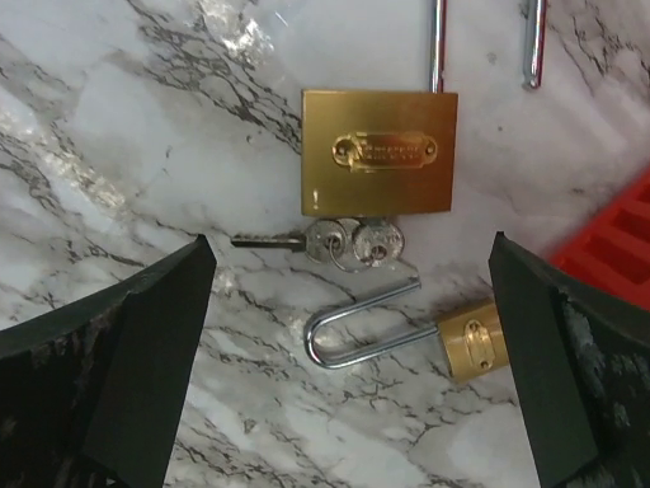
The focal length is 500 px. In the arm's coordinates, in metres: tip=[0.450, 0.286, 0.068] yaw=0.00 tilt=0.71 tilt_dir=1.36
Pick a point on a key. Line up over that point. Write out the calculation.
Key: at (325, 237)
Going straight down, the gripper lands at: (337, 224)
Offset right in the picture ≈ -0.004 m
Offset up in the picture ≈ -0.008 m
Picture right, in the arm's axes = (cos(yaw), sin(yaw)) = (cos(0.00), sin(0.00)) = (1.000, 0.000)
Picture up, in the arm's axes = (-sin(yaw), cos(yaw)) = (0.000, 1.000)
Move = offset right * picture right + offset up * picture up = -0.004 * (1.000, 0.000) + (-0.008) * (0.000, 1.000) = (-0.004, -0.008) m
Target = tip + move = (0.450, 0.286) + (-0.004, -0.008) = (0.446, 0.278) m
Length of the move = sqrt((-0.004)^2 + (-0.008)^2) = 0.009 m
Already lined up (within 0.02 m)? 0.009 < 0.02, so yes
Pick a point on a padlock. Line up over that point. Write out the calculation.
Padlock: at (376, 148)
Going straight down, the gripper lands at: (337, 224)
Offset right in the picture ≈ 0.014 m
Offset up in the picture ≈ 0.028 m
Picture right, in the arm's axes = (cos(yaw), sin(yaw)) = (cos(0.00), sin(0.00)) = (1.000, 0.000)
Picture up, in the arm's axes = (-sin(yaw), cos(yaw)) = (0.000, 1.000)
Move = offset right * picture right + offset up * picture up = 0.014 * (1.000, 0.000) + 0.028 * (0.000, 1.000) = (0.014, 0.028) m
Target = tip + move = (0.450, 0.286) + (0.014, 0.028) = (0.464, 0.314) m
Length of the move = sqrt(0.014^2 + 0.028^2) = 0.031 m
Already lined up (within 0.02 m)? 0.031 >= 0.02, so no
